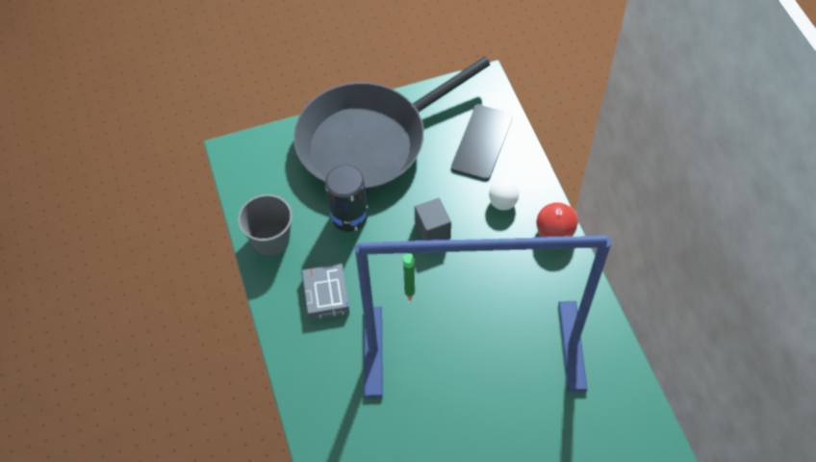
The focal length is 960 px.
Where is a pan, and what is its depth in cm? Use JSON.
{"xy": [368, 128], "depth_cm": 182.3}
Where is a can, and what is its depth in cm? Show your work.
Position in the image: (346, 197)
Endpoints: (328, 200), (365, 196)
Size in pixels = √((365 − 328)² + (200 − 196)²) = 37 px
Real size ≈ 6.3 cm
Depth = focal length × real size / size in pixels = 960 × 6.3 / 37 = 163.5 cm
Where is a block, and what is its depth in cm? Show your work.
Position in the image: (432, 220)
Endpoints: (416, 227), (448, 216)
Size in pixels = √((448 − 416)² + (227 − 216)²) = 34 px
Real size ≈ 6.0 cm
Depth = focal length × real size / size in pixels = 960 × 6.0 / 34 = 169.4 cm
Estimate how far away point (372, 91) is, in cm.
183.2
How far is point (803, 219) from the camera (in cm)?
151.8
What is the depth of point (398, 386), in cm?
156.4
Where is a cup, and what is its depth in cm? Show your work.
Position in the image: (267, 223)
Endpoints: (265, 194), (265, 254)
Size in pixels = 254 − 194 = 60 px
Real size ≈ 10.4 cm
Depth = focal length × real size / size in pixels = 960 × 10.4 / 60 = 166.4 cm
